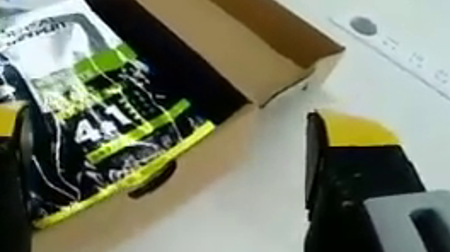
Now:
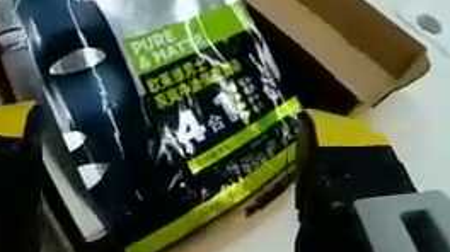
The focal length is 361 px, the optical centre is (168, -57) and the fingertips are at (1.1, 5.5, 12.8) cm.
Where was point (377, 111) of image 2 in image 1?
[272, 110]
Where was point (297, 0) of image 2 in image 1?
[220, 8]
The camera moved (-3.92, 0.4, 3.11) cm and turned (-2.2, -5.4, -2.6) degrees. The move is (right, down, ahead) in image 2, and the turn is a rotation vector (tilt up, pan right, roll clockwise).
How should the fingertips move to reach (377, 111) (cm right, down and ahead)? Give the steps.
Match in image 1: (272, 110)
Lens distortion: too large to triangulate
Depth by eye ≈ 24.7 cm
Right of the camera ≈ 17.9 cm
Down from the camera ≈ 14.4 cm
From the fingertips = (right, down, depth) - fingertips = (17.9, 14.4, 24.7) - (1.1, 5.5, 12.8) = (16.8, 8.9, 11.9) cm
Is that point where the fingertips would close? no
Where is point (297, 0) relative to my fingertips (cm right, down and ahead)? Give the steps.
Match in image 1: (220, 8)
Lens distortion: too large to triangulate
Depth by eye ≈ 34.5 cm
Right of the camera ≈ 13.0 cm
Down from the camera ≈ 5.8 cm
From the fingertips = (right, down, depth) - fingertips = (13.0, 5.8, 34.5) - (1.1, 5.5, 12.8) = (11.9, 0.3, 21.7) cm
Is that point where the fingertips would close? no
